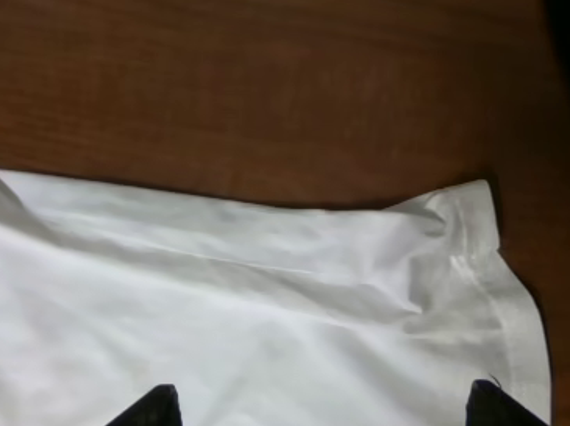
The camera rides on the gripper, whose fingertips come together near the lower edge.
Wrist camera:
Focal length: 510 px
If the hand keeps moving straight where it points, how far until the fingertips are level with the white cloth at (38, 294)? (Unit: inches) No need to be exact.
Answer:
about 7 in
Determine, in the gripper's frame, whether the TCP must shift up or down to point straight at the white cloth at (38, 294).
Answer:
down
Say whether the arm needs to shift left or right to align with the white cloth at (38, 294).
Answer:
left
